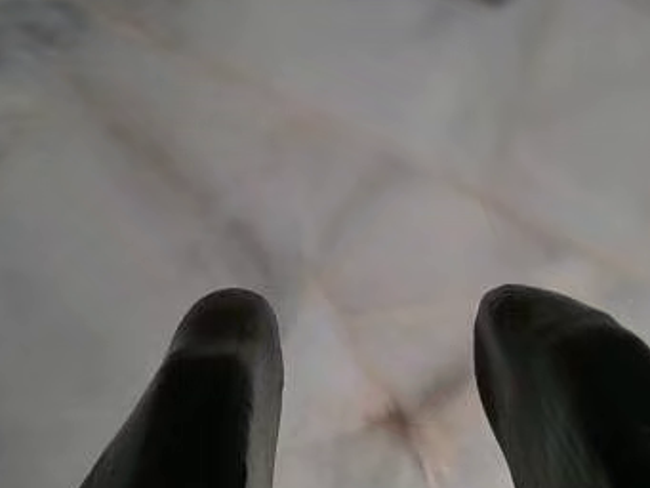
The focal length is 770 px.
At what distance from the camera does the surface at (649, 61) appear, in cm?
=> Close to 82.0 centimetres.
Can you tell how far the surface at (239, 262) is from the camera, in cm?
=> The surface at (239, 262) sits about 70.3 centimetres away.
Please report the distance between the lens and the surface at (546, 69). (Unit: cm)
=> 80.6 centimetres, roughly.
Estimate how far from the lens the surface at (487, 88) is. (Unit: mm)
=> Roughly 793 millimetres from the viewpoint.
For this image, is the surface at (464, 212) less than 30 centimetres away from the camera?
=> No
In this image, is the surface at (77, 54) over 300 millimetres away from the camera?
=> Yes
